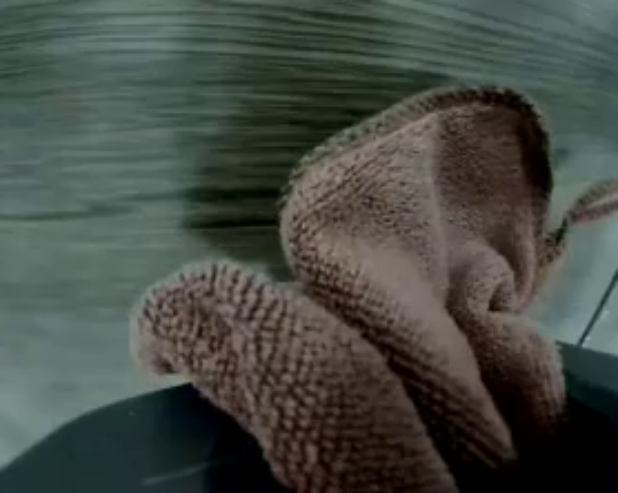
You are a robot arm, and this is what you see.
Between pixel x=158, y=238 and pixel x=256, y=243, the one lying at greater depth is pixel x=256, y=243.
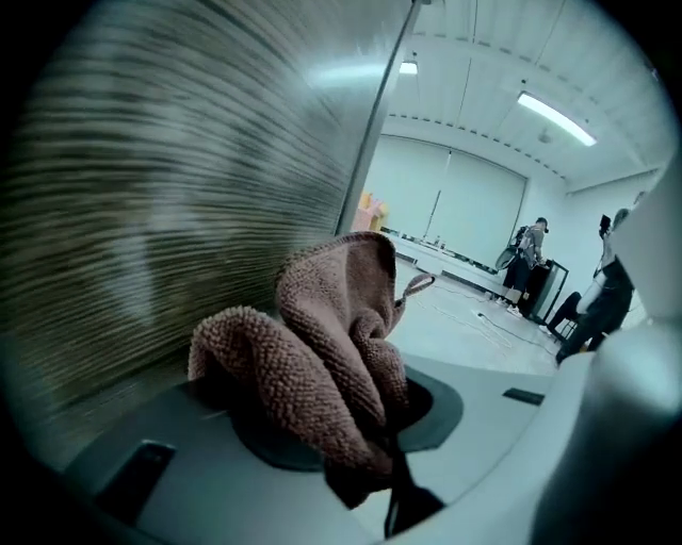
Between the bunched brown cloth near x=319, y=342 and pixel x=455, y=205, the one lying at greater depth is pixel x=455, y=205.
